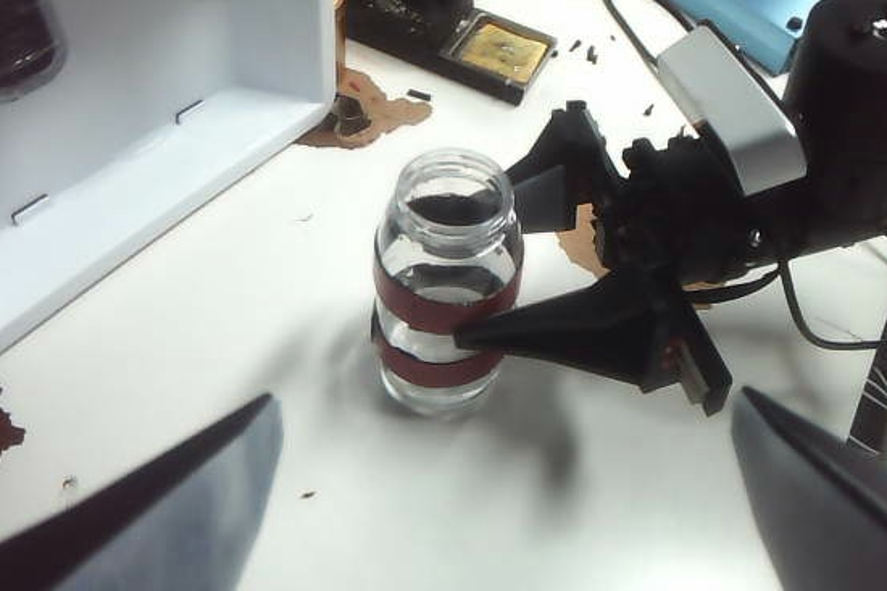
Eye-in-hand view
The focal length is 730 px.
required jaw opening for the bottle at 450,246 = 57 millimeters
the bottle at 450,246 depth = 267 millimeters
